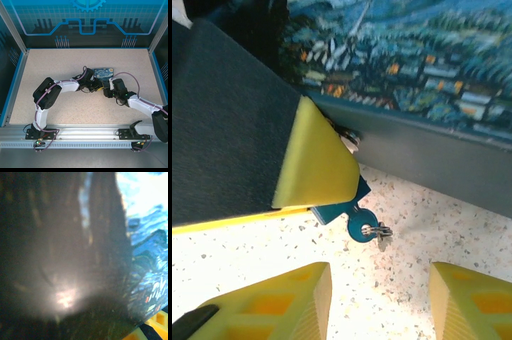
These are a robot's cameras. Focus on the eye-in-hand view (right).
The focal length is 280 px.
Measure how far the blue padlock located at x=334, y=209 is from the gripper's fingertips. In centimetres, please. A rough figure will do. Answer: 3 centimetres.
